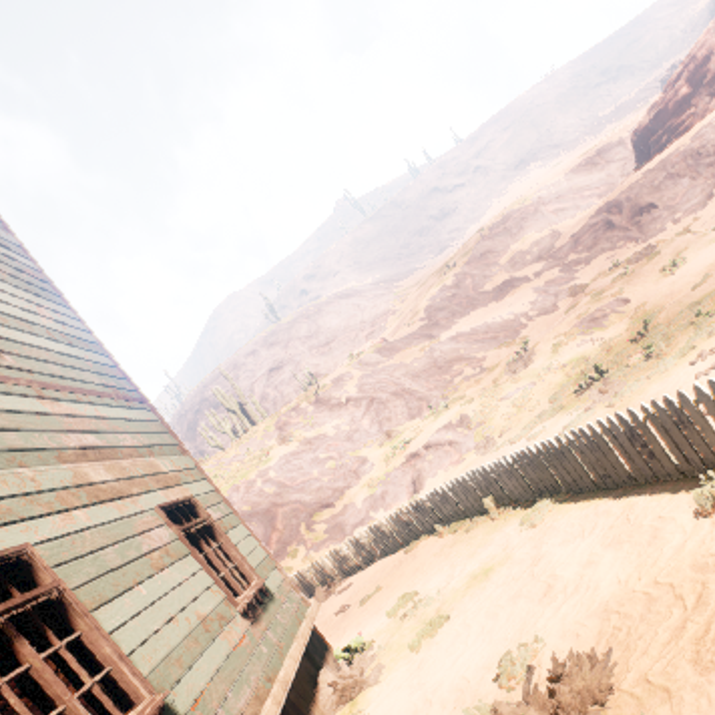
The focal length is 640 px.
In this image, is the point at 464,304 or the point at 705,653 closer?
the point at 705,653

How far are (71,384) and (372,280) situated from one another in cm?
6996

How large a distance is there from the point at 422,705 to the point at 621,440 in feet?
12.8

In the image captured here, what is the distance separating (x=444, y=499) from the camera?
536 inches

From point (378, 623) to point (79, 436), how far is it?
5808 mm

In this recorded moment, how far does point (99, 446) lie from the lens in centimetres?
752

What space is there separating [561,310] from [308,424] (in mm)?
15232

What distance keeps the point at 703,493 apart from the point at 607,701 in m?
2.78

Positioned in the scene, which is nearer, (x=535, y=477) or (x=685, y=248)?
(x=535, y=477)

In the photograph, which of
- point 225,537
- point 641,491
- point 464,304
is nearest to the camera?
point 641,491

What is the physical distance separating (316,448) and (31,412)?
25579 mm

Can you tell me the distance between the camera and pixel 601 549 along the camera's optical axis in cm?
661

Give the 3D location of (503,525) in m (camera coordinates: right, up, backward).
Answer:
(2.57, -2.95, -10.73)

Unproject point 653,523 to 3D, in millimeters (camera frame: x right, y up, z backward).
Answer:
(3136, -1737, -6212)

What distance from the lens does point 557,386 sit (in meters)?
22.0

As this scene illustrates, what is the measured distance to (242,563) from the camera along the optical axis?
344 inches

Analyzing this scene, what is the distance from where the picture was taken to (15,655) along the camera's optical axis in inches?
163

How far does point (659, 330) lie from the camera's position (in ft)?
61.7

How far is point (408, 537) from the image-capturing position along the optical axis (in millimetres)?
15324

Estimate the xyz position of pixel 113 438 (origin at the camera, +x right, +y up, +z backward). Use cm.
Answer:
(-279, -103, -809)

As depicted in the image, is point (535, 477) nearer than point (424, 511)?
Yes

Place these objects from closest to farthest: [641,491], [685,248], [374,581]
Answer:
[641,491] < [374,581] < [685,248]

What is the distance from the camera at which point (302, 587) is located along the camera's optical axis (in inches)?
743
